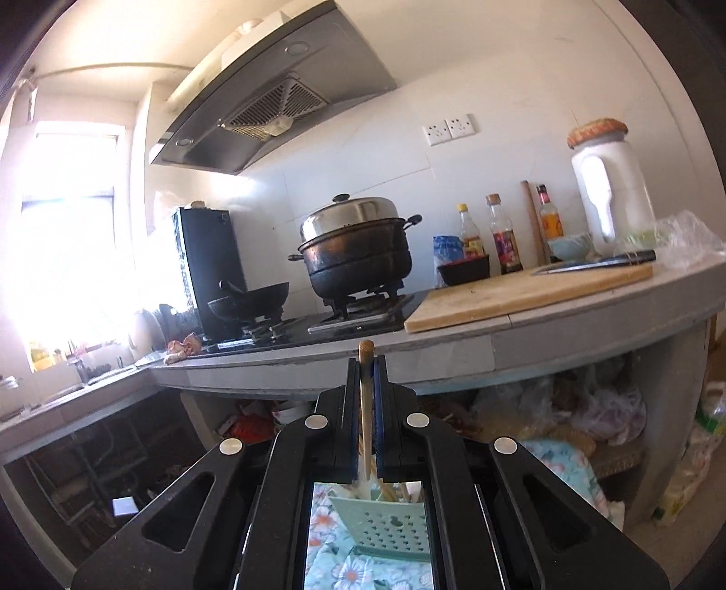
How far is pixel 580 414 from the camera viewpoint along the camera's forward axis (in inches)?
19.42

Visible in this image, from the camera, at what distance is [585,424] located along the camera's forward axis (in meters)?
0.458

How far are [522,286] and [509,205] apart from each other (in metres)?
0.472

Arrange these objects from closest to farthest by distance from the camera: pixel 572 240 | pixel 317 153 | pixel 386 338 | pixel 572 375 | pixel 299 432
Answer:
pixel 299 432 → pixel 386 338 → pixel 572 240 → pixel 572 375 → pixel 317 153

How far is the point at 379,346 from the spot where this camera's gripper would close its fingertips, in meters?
0.295

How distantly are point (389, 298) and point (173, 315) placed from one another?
113.9 cm

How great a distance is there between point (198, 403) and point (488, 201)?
3.745 ft

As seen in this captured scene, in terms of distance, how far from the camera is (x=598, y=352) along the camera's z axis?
0.976 ft

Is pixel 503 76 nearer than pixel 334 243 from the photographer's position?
No

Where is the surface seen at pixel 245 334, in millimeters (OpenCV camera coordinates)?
(-420, 121, 865)

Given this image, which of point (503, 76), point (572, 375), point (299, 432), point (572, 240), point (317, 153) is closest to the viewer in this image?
point (299, 432)

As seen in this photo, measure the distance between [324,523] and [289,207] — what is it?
1.113 metres

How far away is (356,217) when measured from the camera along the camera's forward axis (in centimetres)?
60.5

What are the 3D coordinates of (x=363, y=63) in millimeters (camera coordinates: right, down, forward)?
(-26, -793, 693)

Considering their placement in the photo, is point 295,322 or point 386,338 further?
point 295,322

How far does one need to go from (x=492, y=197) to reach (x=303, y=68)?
2.327ft

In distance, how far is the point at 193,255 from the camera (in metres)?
1.004

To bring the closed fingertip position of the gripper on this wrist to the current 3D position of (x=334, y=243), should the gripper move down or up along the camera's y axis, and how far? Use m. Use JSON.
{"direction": "up", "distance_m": 0.159}

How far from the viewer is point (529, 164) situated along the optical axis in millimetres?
736

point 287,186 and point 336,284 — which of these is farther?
point 287,186

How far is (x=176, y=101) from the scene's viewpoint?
118.9cm

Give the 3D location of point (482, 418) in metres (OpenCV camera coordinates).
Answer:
(0.264, 0.284, 0.580)

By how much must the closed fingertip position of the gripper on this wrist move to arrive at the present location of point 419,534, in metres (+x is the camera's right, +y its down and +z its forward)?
(0.060, 0.260, 0.123)

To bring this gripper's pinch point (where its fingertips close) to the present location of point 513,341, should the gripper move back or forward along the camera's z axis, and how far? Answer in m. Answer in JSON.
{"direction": "forward", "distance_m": 0.217}

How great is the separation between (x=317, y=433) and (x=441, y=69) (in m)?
1.167

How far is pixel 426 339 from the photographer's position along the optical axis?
1.292 feet

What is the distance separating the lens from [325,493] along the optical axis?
454 mm
